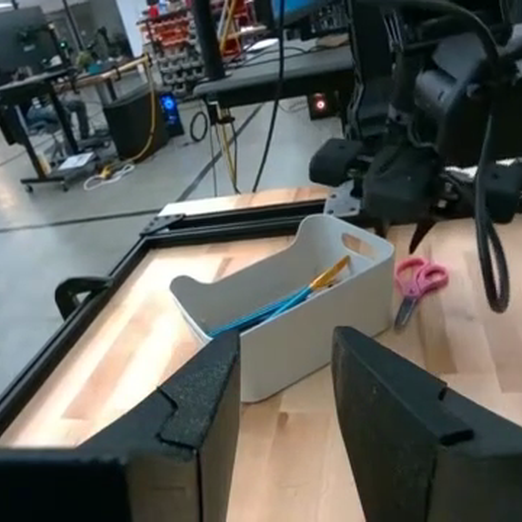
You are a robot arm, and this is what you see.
Reading the camera's view from left to right, is the gripper reached after the pink scissors?
No.
To set a cup down right next to the pink scissors, which side of the image should it go on, left or right?
Right.
